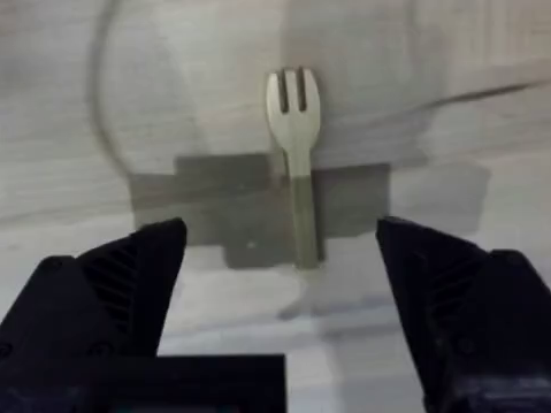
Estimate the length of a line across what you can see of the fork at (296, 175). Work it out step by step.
True span ≈ 11.0 cm
Edges: (291, 68), (301, 268)
Span in the image = √((301 − 291)² + (268 − 68)²) = 200 px
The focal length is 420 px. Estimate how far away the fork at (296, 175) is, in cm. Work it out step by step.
Distance = focal length × true span ÷ span in the image = 420 × 11.0 ÷ 200 = 23.1 cm
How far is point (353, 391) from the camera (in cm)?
29.1
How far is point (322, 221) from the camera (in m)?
0.233
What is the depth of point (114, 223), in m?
0.227
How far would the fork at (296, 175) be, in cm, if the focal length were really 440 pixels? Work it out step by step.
Distance = focal length × true span ÷ span in the image = 440 × 11.0 ÷ 200 = 24.2 cm
